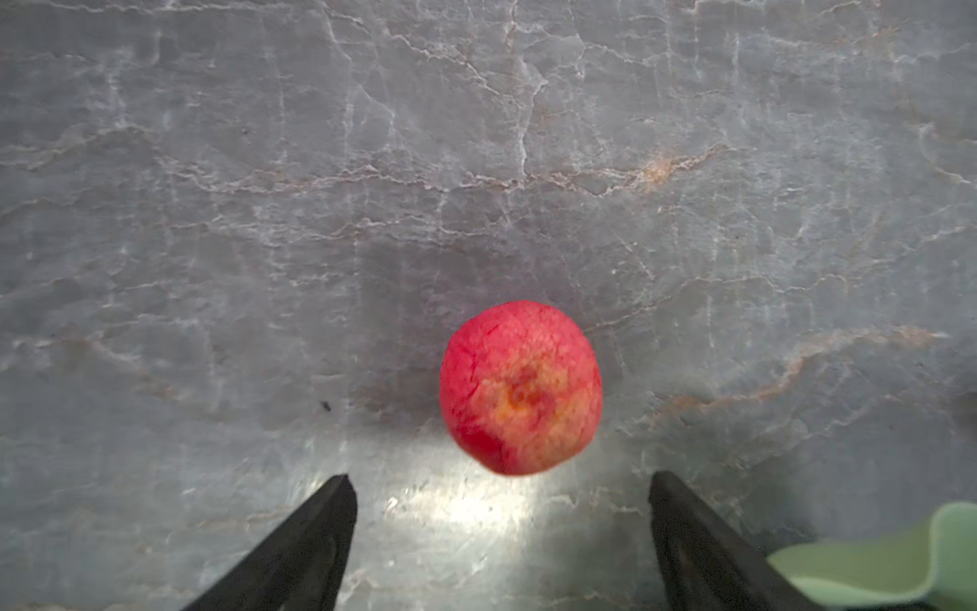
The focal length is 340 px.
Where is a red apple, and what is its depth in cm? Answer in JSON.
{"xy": [520, 374], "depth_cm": 9.8}
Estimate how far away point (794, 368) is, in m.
0.17
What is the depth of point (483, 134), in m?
0.14
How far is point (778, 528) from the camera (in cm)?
16.6
